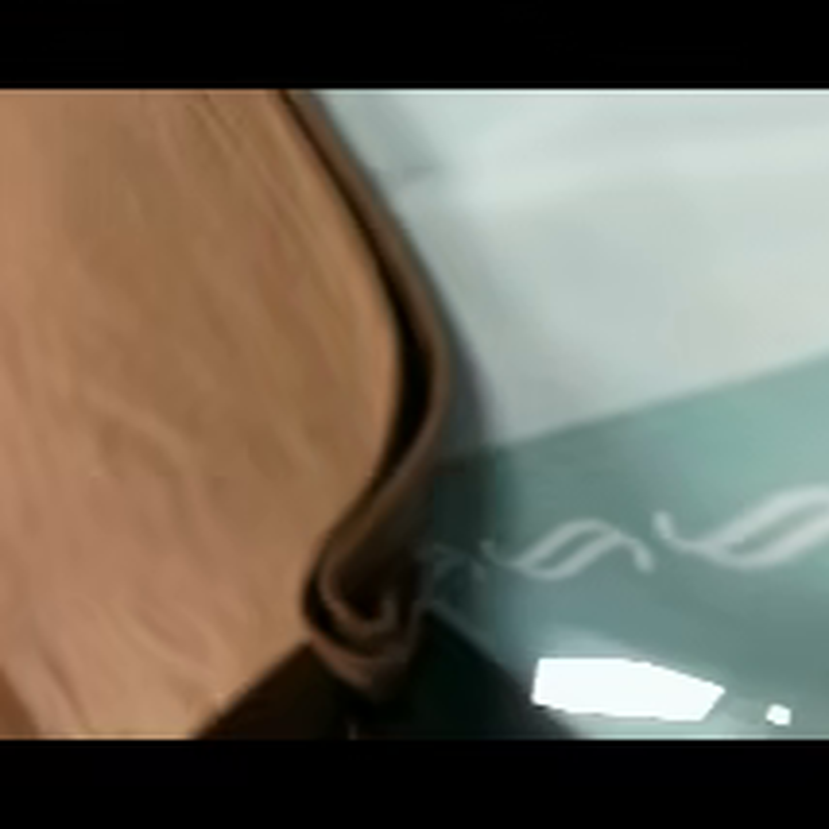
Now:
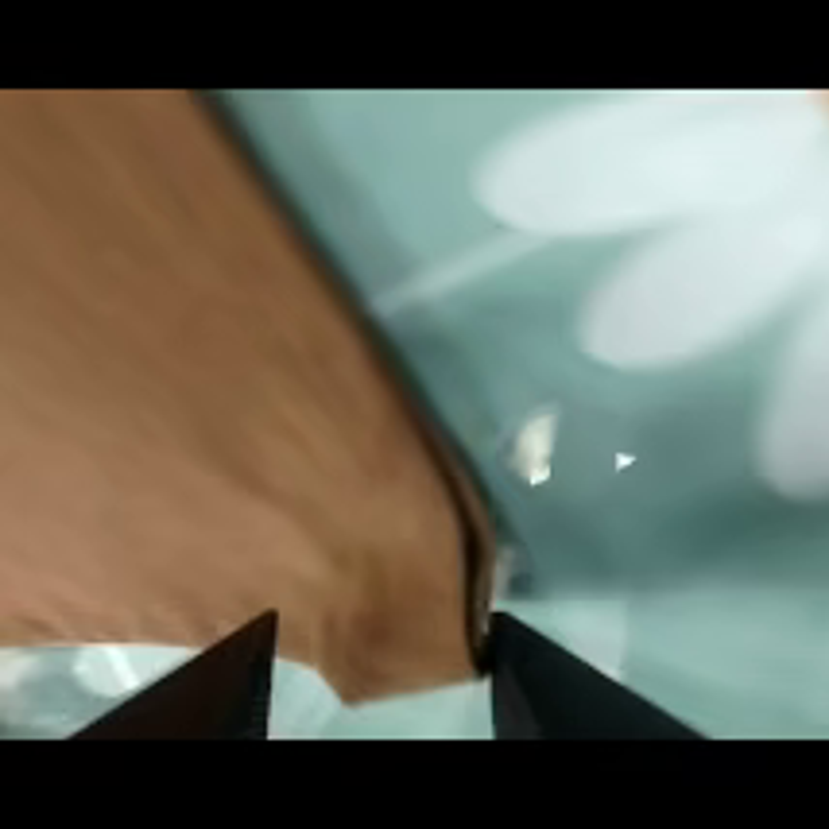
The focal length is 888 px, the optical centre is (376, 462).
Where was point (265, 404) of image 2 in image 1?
out of view
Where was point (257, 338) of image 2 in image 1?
out of view
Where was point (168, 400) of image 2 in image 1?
out of view
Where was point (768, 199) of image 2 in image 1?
out of view
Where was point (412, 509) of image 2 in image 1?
out of view
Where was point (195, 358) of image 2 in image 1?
out of view
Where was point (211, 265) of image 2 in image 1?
out of view
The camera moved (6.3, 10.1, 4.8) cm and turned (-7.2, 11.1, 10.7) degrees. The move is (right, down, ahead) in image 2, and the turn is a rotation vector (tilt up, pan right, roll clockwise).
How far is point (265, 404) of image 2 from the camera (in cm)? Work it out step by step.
In image 1: out of view, so can't triangulate
Depth ≈ 17.2 cm
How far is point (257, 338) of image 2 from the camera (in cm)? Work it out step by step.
In image 1: out of view, so can't triangulate
Depth ≈ 16.2 cm
